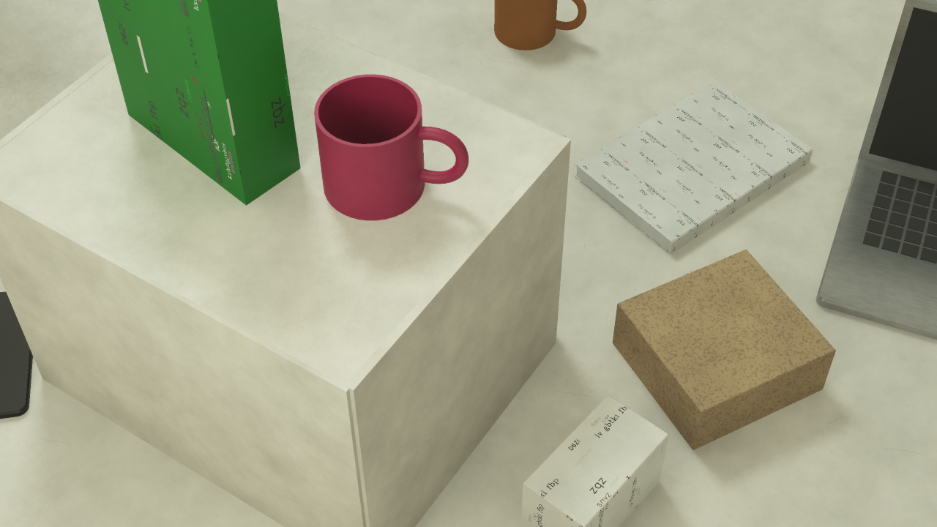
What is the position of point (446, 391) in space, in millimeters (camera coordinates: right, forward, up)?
(-17, 1060, -103)

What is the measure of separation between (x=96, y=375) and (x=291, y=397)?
0.280 m

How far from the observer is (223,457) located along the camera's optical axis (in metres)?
1.109

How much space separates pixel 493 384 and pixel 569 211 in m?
0.286

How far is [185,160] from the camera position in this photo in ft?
3.441

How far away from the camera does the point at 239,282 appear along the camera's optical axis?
96.5 cm

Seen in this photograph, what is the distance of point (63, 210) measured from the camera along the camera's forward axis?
39.91 inches

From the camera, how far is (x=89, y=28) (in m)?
1.579

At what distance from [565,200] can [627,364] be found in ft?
0.695

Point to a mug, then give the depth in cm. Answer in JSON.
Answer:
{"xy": [378, 166], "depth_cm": 96.3}

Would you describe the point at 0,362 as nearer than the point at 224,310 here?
No

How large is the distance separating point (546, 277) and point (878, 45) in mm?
632

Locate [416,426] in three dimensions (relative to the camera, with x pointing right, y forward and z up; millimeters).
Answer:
(-41, 1033, -128)

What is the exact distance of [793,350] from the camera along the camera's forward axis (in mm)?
1180

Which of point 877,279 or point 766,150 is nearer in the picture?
point 877,279

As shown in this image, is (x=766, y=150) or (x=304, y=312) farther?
(x=766, y=150)

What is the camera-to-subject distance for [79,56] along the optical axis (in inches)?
60.85

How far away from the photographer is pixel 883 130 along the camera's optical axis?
138.1 cm
